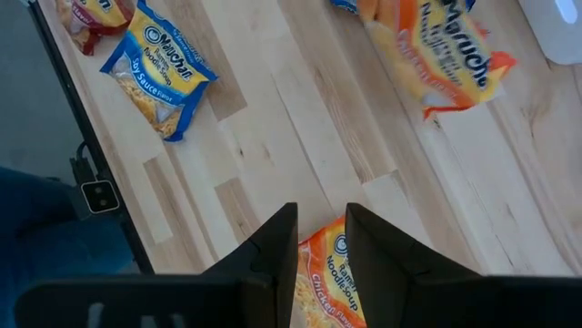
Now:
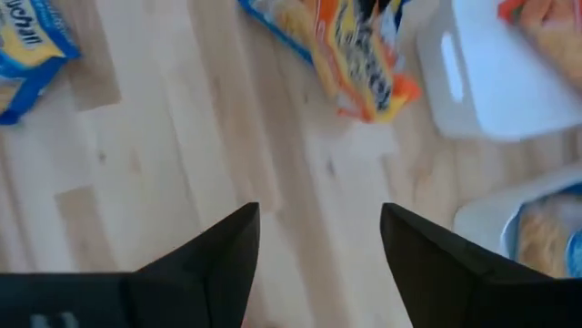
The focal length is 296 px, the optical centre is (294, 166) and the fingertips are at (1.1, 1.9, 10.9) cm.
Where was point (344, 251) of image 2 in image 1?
[463, 197]
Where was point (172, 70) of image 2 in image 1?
[281, 71]
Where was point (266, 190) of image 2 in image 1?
[378, 155]
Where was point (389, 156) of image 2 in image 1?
[496, 99]
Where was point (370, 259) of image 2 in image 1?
[500, 197]
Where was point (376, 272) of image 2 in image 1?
[507, 212]
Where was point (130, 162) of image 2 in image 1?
[262, 154]
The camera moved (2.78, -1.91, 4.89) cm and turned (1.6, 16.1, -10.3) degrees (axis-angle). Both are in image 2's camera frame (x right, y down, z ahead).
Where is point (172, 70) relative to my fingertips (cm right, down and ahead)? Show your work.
Match in image 1: (281, 71)
Lens distortion: small
Corrected for the turn = (281, 71) rotated by (-1.6, -16.1, 10.3) degrees = (213, 68)
Disparity in x = 213 - 172 = 41 px
Pixels from centre = 213 - 294 = -81 px
Depth = (focal length × move right - pixels from centre × move ahead) / disparity = (296 × 2.78 - (-81) × 4.89) / 41 = (822.88 - (-396.09)) / 41 = 1218.97 / 41 = 29.7 cm
Right of the camera = (x - centre x) × depth / focal length = (172 - 294) × 29.7 / 296 = -12.2 cm
Down from the camera = (y - centre y) × depth / focal length = (70 - 166) × 29.7 / 296 = -9.6 cm
Offset = (right, down, depth) - fingertips = (-12.2, -9.6, 29.7) - (1.1, 1.9, 10.9) = (-13.3, -11.5, 18.8) cm
Would closing now pinch that exact spot? no
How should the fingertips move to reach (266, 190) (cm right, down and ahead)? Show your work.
Match in image 1: (378, 155)
Lens distortion: small
Corrected for the turn = (378, 155) rotated by (-1.6, -16.1, 10.3) degrees = (293, 171)
Disparity in x = 293 - 266 = 27 px
Pixels from centre = 293 - 294 = -1 px
Depth = (focal length × move right - pixels from centre × move ahead) / disparity = (296 × 2.78 - (-1) × 4.89) / 27 = (822.88 - (-4.89)) / 27 = 827.77 / 27 = 30.7 cm
Right of the camera = (x - centre x) × depth / focal length = (266 - 294) × 30.7 / 296 = -2.9 cm
Down from the camera = (y - centre y) × depth / focal length = (190 - 166) × 30.7 / 296 = 2.5 cm
Offset = (right, down, depth) - fingertips = (-2.9, 2.5, 30.7) - (1.1, 1.9, 10.9) = (-4.0, 0.6, 19.8) cm
Would closing now pinch that exact spot? no
